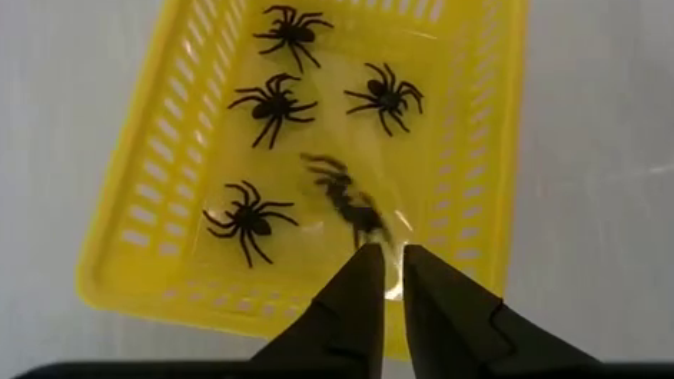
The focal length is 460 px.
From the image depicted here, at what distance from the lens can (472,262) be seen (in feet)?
0.460

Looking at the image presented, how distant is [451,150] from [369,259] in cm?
9.6

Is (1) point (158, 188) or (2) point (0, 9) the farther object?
(2) point (0, 9)

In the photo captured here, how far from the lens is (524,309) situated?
0.184 meters

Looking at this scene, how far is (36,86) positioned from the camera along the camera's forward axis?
0.613ft

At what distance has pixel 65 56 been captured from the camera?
191 mm

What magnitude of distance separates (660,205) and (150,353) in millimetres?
219

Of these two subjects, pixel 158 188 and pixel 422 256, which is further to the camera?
pixel 158 188

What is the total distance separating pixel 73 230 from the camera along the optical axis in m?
0.175

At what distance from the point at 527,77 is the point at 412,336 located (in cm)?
15.8

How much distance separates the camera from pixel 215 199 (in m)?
0.178

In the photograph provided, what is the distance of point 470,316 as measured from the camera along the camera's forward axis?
7.0cm

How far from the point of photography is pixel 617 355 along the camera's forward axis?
0.183m

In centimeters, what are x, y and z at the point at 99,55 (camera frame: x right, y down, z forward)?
(-9.8, -5.6, 19.3)

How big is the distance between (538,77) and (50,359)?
22.7cm

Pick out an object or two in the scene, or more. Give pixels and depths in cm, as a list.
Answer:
- blurred black spider (345,200): 18.3 cm
- yellow basket (155,193): 14.5 cm

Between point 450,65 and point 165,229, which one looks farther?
point 450,65

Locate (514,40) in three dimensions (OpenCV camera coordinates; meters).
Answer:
(0.058, -0.048, 0.148)
